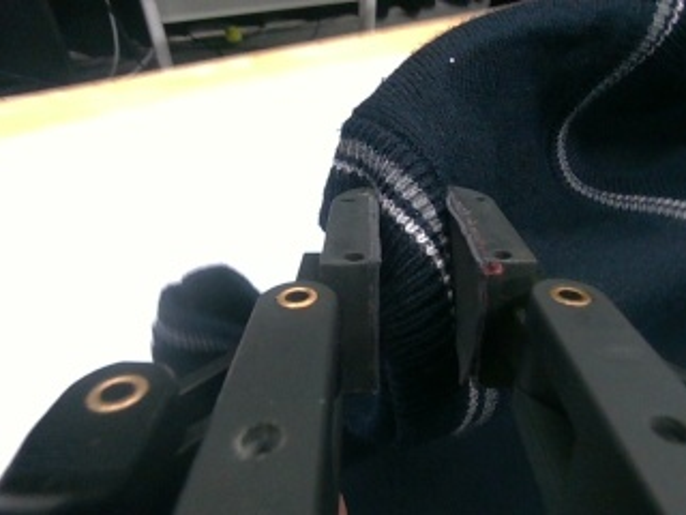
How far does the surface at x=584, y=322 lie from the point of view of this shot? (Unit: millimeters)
69 mm.
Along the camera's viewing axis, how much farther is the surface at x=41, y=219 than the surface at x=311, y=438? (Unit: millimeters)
219 mm.
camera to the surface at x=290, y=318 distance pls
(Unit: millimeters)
74 mm.
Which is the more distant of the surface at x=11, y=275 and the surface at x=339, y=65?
The surface at x=339, y=65.
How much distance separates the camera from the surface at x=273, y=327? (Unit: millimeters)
72 mm.
